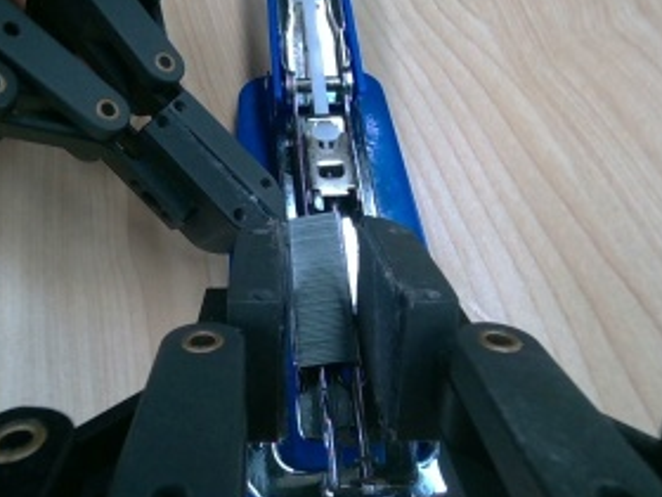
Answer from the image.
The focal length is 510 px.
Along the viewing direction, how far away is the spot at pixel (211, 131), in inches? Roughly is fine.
6 in

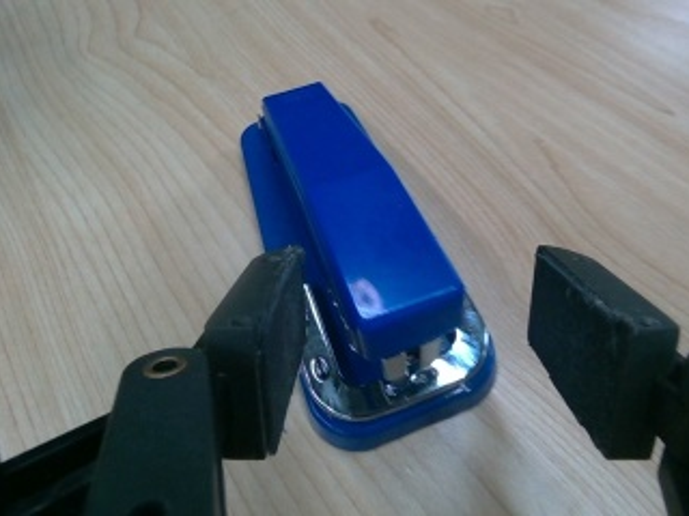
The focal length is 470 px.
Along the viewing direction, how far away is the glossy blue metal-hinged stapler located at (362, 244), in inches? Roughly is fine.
4 in

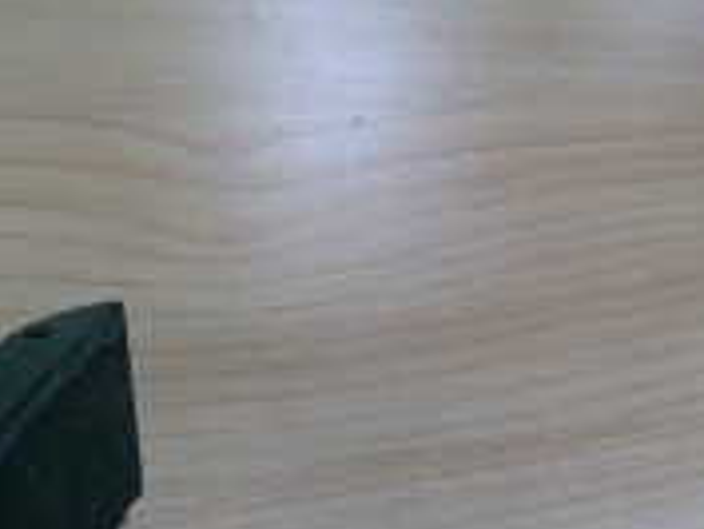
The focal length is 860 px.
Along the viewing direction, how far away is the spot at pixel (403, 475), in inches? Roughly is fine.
5 in

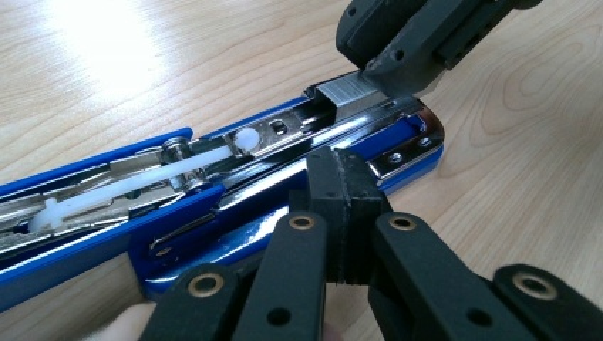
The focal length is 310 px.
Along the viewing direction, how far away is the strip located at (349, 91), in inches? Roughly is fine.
4 in

